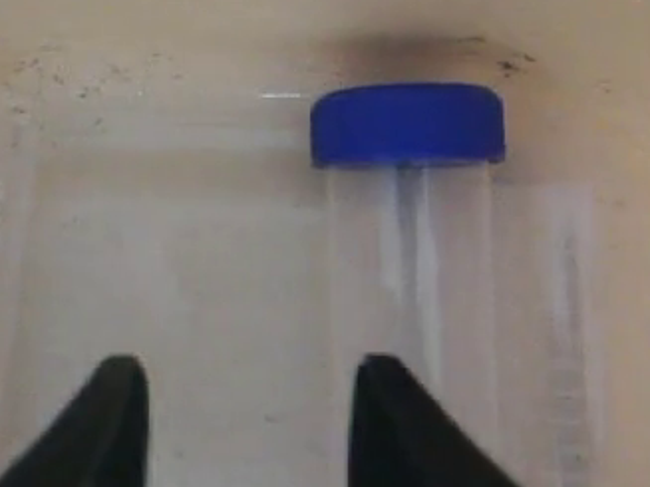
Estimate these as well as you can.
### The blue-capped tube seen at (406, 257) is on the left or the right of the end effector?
right

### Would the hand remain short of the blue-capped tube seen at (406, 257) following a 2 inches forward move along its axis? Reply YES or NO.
YES.

